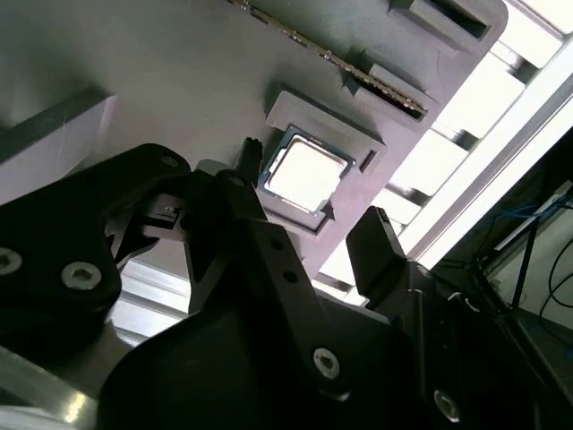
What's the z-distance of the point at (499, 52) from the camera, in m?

Estimated at 0.165 metres.

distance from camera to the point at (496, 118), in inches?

7.2 inches from the camera.

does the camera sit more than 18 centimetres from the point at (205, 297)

No

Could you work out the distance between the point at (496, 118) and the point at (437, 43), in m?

Estimated: 0.057 metres.

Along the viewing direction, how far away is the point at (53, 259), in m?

The point at (53, 259) sits about 0.063 metres away.

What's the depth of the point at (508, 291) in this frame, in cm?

121.4 centimetres or so.

